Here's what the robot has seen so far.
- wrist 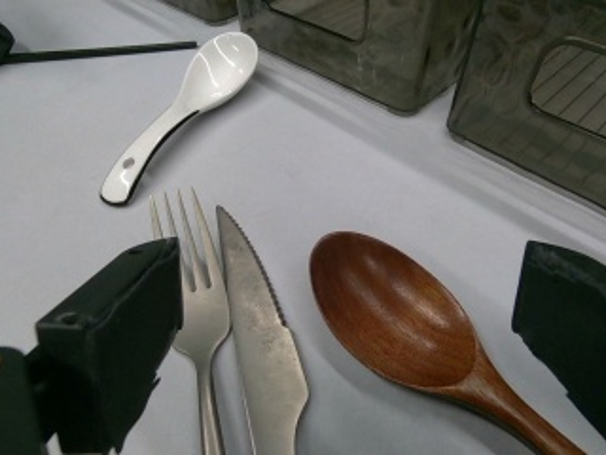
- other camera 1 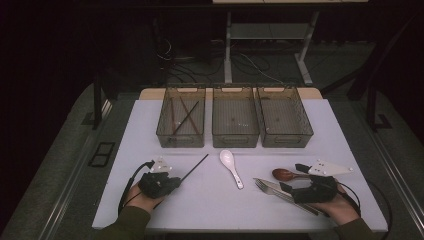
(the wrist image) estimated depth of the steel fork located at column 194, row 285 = 16.1 cm
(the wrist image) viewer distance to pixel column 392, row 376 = 12.7 cm
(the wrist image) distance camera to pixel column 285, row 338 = 14.4 cm
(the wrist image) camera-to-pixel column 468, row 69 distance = 18.4 cm
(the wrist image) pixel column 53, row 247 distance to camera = 17.9 cm
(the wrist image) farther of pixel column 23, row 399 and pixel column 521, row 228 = Pixel column 521, row 228
